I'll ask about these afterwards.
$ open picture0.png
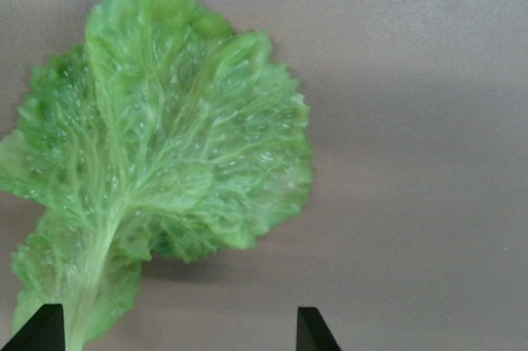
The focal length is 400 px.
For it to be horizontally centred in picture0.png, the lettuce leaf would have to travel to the right.
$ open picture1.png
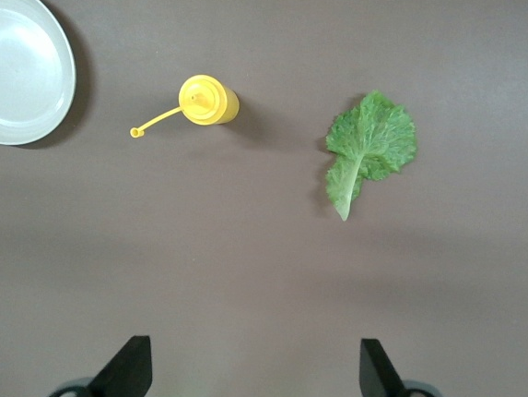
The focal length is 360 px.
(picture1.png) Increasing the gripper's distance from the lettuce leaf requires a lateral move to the left.
